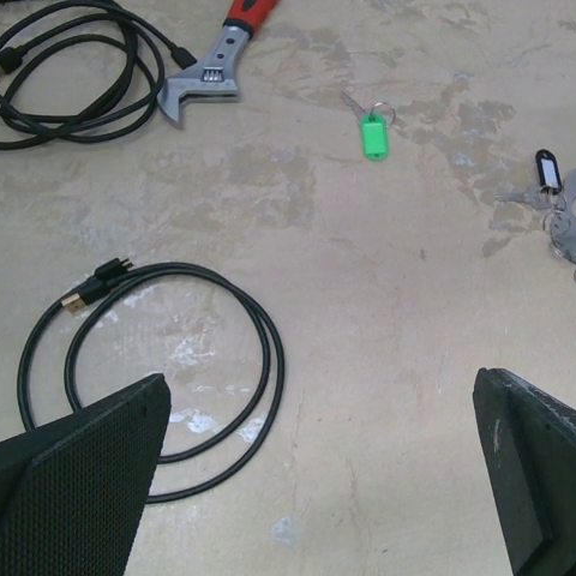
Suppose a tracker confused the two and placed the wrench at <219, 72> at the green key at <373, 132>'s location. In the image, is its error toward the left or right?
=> right
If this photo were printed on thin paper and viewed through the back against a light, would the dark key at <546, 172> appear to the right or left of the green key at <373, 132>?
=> left
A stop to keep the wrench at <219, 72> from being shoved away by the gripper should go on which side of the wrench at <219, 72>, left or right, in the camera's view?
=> left
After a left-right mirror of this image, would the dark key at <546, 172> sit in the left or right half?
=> left
